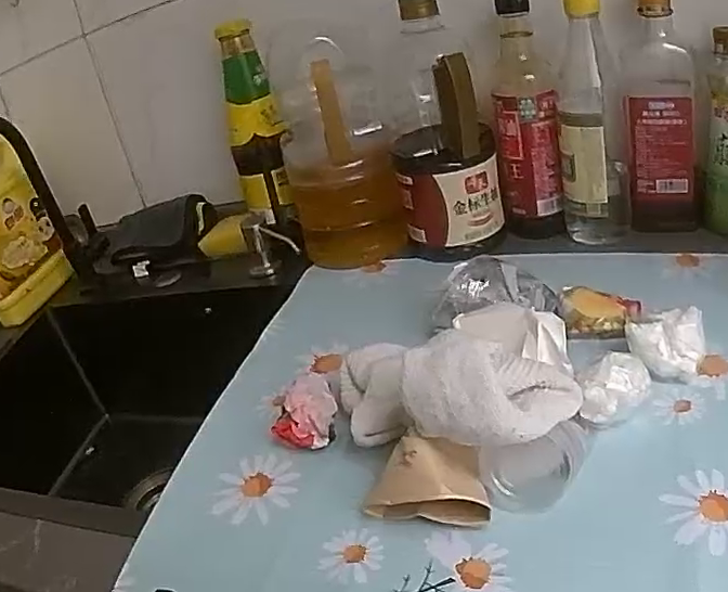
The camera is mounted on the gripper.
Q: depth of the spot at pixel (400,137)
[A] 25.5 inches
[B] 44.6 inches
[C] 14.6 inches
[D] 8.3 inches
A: A
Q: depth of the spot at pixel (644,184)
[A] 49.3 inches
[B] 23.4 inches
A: B
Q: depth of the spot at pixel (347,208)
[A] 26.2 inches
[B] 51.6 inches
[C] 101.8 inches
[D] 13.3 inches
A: A
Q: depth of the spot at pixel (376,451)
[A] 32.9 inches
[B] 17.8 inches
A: B
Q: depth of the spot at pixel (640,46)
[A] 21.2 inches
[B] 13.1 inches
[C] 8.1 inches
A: A
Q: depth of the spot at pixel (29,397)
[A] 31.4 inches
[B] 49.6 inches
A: A
